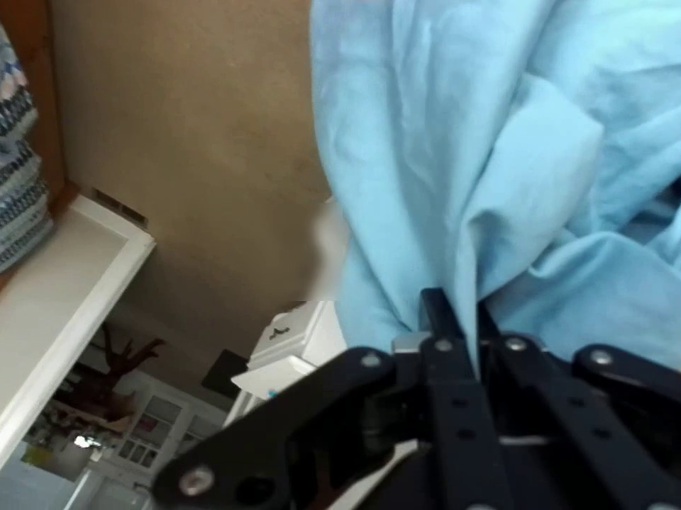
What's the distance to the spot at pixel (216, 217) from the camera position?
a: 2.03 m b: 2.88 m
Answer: a
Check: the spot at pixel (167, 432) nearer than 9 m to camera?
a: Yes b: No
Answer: a
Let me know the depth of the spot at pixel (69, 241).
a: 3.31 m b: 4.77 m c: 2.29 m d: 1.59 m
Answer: c
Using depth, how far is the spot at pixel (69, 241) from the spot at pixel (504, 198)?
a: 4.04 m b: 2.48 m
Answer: b
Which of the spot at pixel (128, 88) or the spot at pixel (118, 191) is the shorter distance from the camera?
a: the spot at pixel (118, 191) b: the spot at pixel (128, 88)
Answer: b
